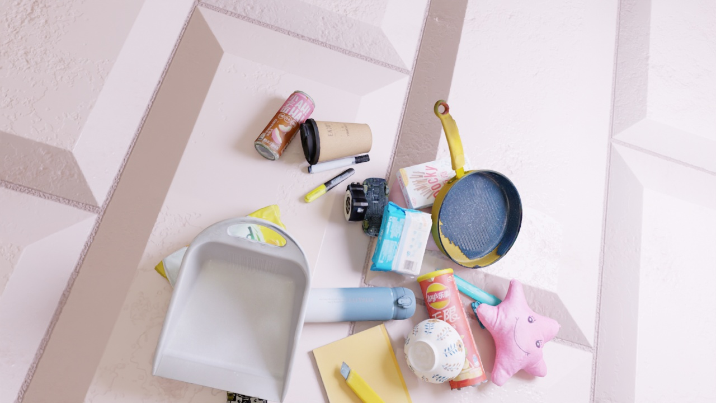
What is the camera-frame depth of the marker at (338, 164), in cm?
105.3
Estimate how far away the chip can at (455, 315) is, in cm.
96.6
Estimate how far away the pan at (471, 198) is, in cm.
97.4
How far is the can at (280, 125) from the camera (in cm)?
103.5
